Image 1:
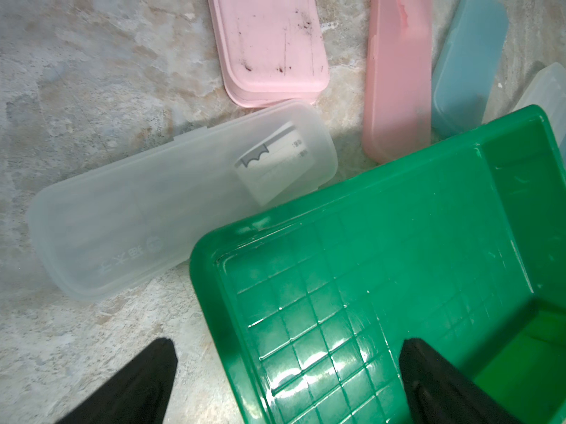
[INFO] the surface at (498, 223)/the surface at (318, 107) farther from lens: The surface at (498, 223)
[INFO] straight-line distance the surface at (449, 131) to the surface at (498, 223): 11.5 centimeters
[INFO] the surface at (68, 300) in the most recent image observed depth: 15.6 centimeters
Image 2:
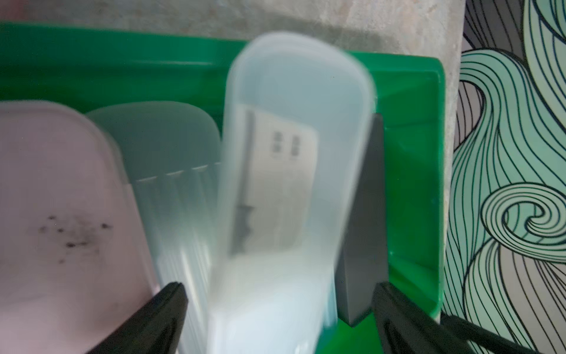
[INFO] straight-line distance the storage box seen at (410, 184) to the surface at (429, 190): 2.0 centimeters
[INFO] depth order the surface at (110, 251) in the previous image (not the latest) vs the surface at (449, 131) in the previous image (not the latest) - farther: The surface at (449, 131) in the previous image (not the latest)
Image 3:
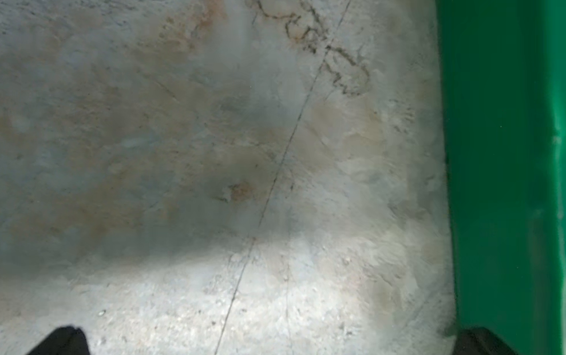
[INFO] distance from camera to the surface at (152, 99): 13.3 centimeters
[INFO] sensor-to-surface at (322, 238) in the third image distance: 16.0 centimeters
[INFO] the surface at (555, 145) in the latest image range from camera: 10.7 centimeters
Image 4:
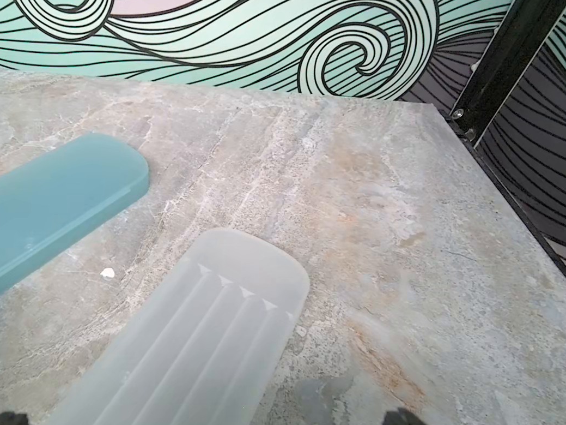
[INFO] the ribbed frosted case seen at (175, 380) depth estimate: 17.3 centimeters
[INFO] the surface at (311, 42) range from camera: 44.0 centimeters
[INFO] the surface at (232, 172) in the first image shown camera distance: 19.3 centimeters
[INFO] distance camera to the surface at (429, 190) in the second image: 22.2 centimeters
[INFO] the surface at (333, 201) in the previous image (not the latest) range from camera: 15.8 centimeters
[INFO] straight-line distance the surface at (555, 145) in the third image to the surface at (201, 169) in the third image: 11.1 centimeters
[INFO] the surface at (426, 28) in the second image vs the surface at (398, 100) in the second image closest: The surface at (398, 100) in the second image
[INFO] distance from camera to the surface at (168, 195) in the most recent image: 26.6 centimeters
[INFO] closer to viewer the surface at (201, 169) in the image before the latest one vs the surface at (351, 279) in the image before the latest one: The surface at (201, 169) in the image before the latest one
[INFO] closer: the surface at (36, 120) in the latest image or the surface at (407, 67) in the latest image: The surface at (36, 120) in the latest image
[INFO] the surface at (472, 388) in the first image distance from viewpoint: 6.6 centimeters
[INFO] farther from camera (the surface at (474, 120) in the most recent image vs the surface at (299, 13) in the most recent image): The surface at (474, 120) in the most recent image
